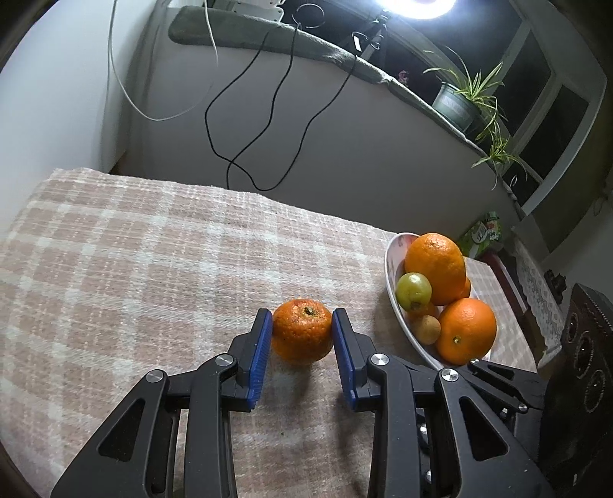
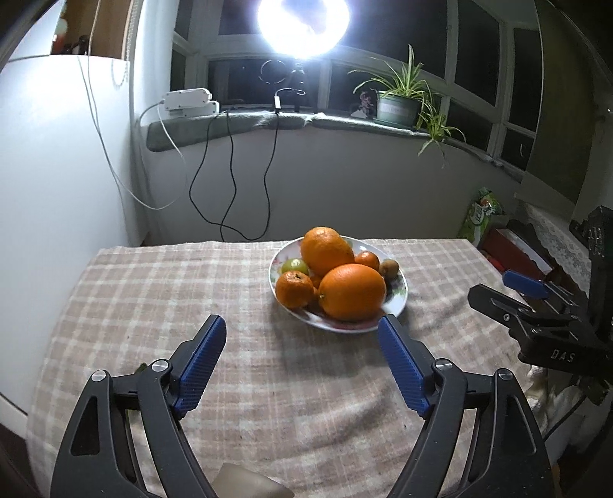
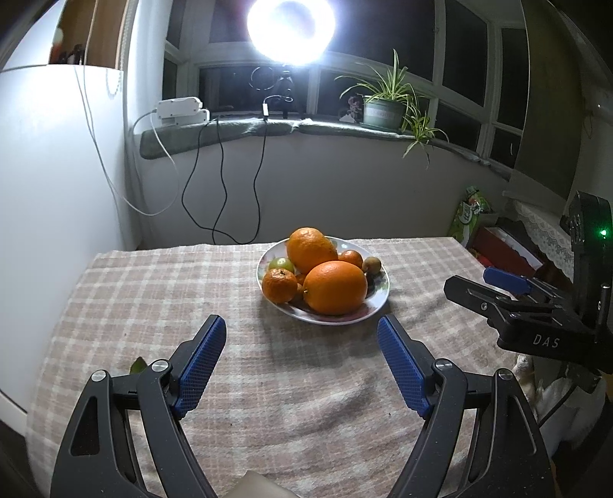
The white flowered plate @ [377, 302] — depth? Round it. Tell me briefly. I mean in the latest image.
About 0.27 meters.
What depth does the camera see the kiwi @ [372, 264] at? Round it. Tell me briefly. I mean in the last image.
The depth is 0.31 meters.
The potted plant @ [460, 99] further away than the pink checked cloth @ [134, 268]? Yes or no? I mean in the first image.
Yes
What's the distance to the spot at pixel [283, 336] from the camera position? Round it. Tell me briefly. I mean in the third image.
0.26 meters.
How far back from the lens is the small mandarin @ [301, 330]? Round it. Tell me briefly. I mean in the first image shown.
That's 0.11 meters.
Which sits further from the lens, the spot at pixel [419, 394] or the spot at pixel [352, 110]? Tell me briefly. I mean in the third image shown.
The spot at pixel [352, 110], by depth.
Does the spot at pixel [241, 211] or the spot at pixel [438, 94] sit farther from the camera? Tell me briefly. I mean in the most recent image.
Farther: the spot at pixel [438, 94]
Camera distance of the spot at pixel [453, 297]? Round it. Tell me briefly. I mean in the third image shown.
0.14 meters.
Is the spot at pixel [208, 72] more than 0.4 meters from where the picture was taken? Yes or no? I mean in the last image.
Yes
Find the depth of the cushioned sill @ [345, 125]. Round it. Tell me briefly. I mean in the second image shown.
Estimated at 0.55 meters.
